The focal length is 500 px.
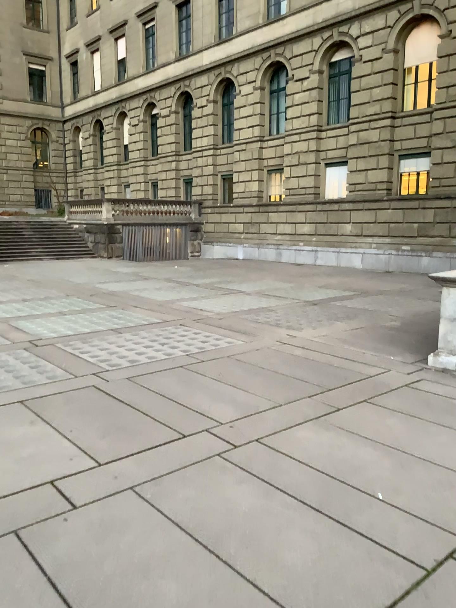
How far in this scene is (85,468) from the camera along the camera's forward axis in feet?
11.6

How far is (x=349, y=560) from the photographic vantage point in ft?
8.52

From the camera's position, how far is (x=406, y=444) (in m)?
3.95

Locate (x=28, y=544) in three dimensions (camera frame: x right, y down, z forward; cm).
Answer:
(-106, 131, 268)

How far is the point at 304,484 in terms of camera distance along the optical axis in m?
3.36

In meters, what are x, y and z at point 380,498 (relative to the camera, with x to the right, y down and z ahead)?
(0.96, 1.27, 3.18)

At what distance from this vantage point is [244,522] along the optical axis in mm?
2922

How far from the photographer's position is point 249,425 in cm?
432

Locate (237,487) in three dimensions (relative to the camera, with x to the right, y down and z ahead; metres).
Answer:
(0.07, 1.25, 3.32)

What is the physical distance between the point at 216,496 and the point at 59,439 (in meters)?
1.49

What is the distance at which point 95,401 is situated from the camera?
480 cm

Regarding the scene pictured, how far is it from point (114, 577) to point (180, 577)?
1.06 feet

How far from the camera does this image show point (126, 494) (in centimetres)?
321

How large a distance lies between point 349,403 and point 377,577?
2.40 metres

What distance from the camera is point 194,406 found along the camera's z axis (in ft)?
15.6
